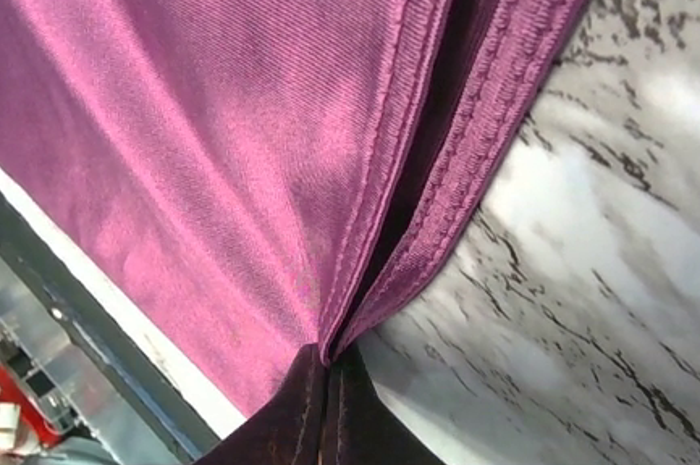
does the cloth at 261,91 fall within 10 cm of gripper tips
yes

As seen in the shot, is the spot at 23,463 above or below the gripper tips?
below

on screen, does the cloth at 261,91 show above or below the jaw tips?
above

